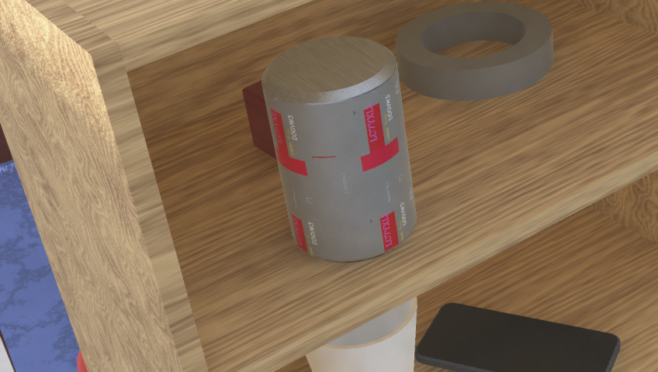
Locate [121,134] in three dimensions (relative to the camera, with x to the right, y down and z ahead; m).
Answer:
(-0.089, -0.022, 0.472)

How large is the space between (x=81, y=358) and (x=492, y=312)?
468mm

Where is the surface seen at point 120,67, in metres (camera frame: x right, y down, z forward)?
(-0.087, -0.049, 0.460)

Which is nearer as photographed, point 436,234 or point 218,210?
point 436,234

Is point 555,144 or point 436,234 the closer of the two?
point 436,234

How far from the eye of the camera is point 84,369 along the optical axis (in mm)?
1111

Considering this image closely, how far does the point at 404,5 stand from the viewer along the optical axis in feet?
2.829

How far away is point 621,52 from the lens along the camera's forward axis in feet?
2.594

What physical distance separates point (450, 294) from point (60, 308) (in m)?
0.583

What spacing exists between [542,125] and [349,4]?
195 mm

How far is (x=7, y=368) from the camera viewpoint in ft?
7.785

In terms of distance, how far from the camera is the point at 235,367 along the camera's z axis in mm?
564

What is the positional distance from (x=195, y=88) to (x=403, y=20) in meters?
0.183

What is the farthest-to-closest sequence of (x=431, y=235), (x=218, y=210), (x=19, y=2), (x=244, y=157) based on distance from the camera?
(x=244, y=157)
(x=218, y=210)
(x=431, y=235)
(x=19, y=2)

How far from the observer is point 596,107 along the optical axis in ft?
2.397

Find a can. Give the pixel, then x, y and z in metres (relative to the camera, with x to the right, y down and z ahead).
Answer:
(341, 147), at (0.007, -0.020, 0.580)

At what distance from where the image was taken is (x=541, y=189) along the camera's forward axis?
65.9 cm

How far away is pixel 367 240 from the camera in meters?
0.613
